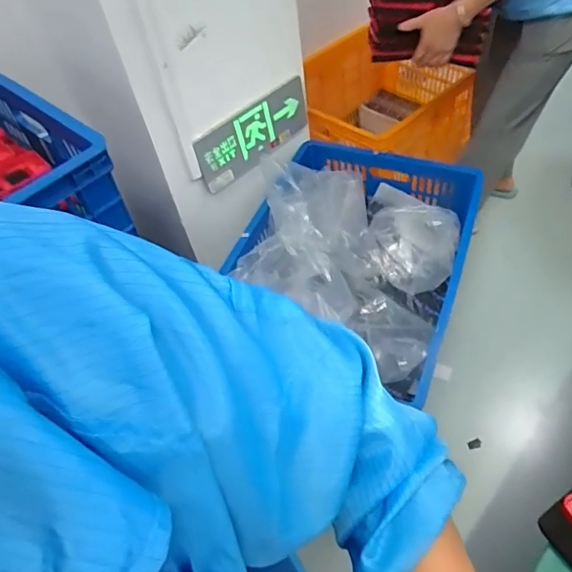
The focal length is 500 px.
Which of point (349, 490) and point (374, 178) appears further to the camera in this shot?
point (374, 178)

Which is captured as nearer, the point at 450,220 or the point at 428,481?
the point at 428,481

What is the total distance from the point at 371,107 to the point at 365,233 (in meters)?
0.912

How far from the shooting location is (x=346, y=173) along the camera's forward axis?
125.3 cm

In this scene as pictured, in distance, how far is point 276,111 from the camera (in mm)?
1193

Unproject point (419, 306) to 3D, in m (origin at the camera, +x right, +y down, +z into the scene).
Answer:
(0.347, 0.054, 1.238)

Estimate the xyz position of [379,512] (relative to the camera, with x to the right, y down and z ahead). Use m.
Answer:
(0.061, 0.146, 0.313)

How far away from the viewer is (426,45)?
1.119 m

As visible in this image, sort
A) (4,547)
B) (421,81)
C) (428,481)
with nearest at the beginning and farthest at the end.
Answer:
(4,547)
(428,481)
(421,81)

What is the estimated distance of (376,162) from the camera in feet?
4.301

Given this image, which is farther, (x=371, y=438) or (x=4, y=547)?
(x=371, y=438)

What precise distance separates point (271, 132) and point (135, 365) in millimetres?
1085

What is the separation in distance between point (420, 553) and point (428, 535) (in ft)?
0.038

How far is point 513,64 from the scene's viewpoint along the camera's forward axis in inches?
47.19

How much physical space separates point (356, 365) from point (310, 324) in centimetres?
4.2

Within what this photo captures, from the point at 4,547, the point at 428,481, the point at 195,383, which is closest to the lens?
the point at 4,547

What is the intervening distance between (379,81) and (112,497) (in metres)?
2.025

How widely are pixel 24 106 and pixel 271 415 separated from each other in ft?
2.573

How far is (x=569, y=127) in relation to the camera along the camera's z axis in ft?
5.969

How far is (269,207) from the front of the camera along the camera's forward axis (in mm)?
1166

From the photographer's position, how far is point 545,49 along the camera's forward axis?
3.768ft

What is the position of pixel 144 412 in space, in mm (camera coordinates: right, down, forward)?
(-56, 52, 208)

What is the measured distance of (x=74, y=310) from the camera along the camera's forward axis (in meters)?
0.198
